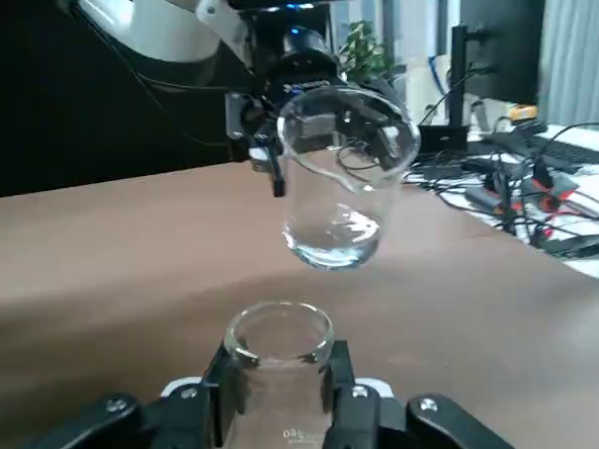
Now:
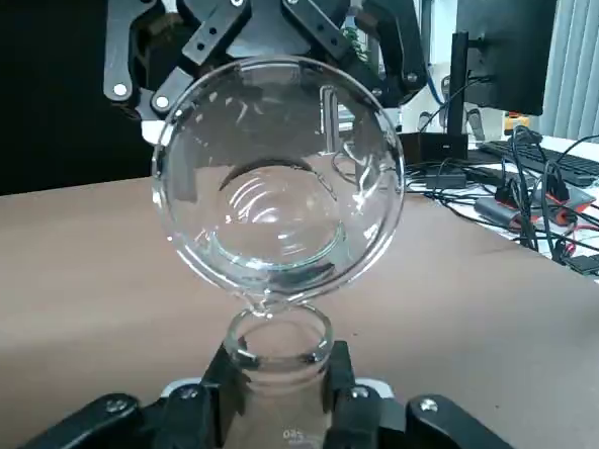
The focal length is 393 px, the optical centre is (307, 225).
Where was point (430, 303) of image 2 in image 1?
[406, 283]
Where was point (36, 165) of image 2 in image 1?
[60, 164]
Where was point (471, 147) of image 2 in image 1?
[473, 138]
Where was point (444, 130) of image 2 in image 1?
[447, 123]
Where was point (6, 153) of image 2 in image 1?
[33, 153]
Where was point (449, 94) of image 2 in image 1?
[450, 86]
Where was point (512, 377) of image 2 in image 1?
[466, 344]
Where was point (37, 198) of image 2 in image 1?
[62, 195]
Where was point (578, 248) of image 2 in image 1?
[555, 232]
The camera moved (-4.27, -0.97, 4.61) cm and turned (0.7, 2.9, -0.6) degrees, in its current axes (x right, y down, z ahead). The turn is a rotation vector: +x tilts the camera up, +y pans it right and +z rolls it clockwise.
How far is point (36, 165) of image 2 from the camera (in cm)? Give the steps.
Same point in image 1: (60, 164)
Lens distortion: small
Corrected for the turn = (60, 164) rotated by (-0.7, -2.9, 0.6) degrees = (32, 164)
Disparity in x = 32 - 36 = -4 px, too small to triangulate
Depth by eye ≈ 111.5 cm
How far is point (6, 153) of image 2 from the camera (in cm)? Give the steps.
Same point in image 1: (33, 153)
Lens distortion: small
Corrected for the turn = (33, 153) rotated by (-0.7, -2.9, 0.6) degrees = (4, 152)
Disparity in x = 4 - 6 = -2 px, too small to triangulate
Depth by eye ≈ 108.7 cm
